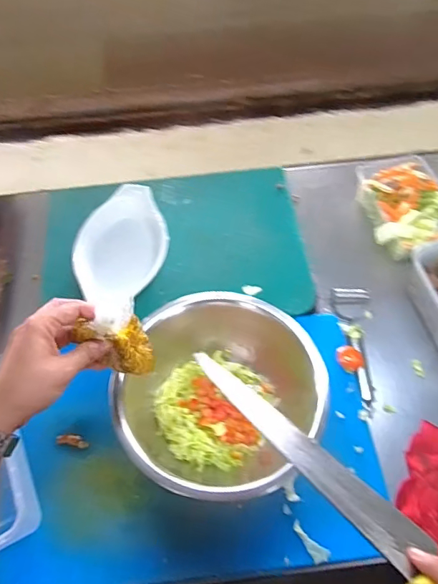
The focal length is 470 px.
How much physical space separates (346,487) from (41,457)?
1.204 ft

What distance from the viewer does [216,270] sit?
2.318ft

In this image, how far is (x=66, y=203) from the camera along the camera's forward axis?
721 mm

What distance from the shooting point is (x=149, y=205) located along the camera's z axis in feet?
2.334

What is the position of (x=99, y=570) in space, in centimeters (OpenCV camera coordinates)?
(-13.2, 30.6, 50.7)

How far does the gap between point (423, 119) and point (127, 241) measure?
0.554 m

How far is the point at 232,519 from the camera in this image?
531 millimetres

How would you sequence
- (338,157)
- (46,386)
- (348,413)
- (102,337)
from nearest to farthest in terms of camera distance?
(338,157), (46,386), (102,337), (348,413)

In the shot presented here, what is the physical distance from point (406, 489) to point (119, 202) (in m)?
0.546

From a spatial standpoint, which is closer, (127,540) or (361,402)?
(127,540)

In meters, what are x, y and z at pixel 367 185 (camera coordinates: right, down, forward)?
(0.236, -0.171, 0.762)

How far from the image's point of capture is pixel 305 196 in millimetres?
809

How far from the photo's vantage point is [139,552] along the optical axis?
51.5 centimetres

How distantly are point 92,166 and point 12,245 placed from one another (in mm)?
625

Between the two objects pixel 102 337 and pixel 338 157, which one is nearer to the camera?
pixel 338 157

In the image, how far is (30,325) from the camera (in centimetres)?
39.2

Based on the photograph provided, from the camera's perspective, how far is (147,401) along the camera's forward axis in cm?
56.4

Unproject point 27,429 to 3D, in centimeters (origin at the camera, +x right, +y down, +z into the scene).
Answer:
(-23.9, 17.0, 57.3)

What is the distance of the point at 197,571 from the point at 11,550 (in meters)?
0.207

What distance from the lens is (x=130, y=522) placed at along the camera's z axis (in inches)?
20.87

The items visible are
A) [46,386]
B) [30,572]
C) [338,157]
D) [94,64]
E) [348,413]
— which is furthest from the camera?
[348,413]

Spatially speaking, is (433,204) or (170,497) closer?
(170,497)

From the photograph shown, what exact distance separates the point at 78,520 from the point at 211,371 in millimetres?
276
